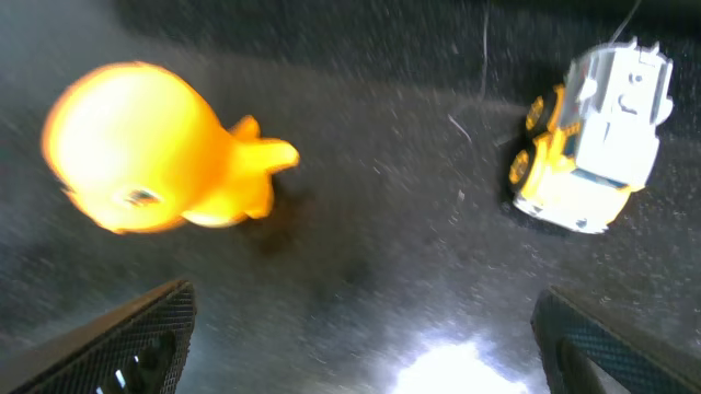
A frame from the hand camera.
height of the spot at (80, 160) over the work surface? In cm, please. around 13.3 cm
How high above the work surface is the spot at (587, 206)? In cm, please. around 3.9 cm
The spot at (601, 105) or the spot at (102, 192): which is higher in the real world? the spot at (102, 192)
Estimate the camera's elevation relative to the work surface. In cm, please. around 25.4 cm
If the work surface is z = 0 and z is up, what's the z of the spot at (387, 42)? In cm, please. around 0.0 cm
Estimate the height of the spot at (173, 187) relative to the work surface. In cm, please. around 11.4 cm
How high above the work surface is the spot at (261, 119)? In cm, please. around 0.0 cm
